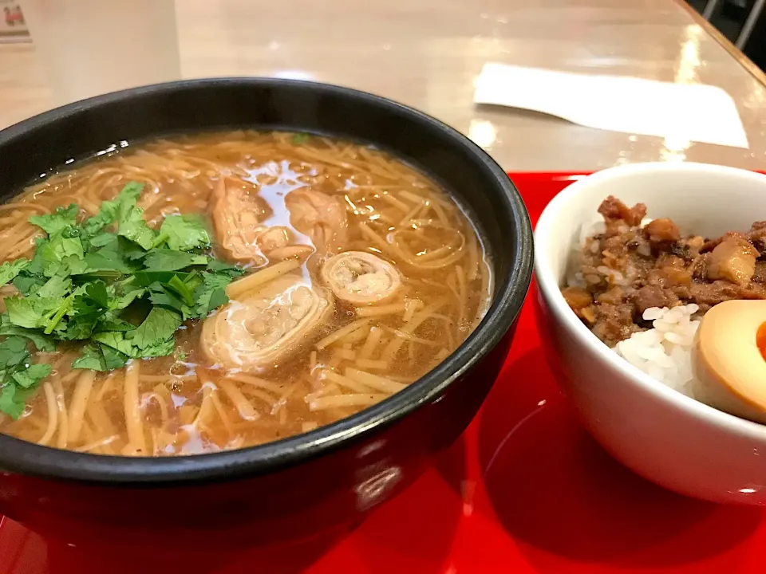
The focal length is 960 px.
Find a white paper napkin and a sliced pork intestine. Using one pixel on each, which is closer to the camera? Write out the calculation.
White paper napkin: at (617, 103), depth ~ 53.0 cm
Sliced pork intestine: at (265, 324), depth ~ 30.3 cm
Depths: 30.3 < 53.0
Closer to the camera: sliced pork intestine
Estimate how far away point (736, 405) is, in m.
0.257
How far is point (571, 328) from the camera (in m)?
0.283
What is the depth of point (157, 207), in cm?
35.7
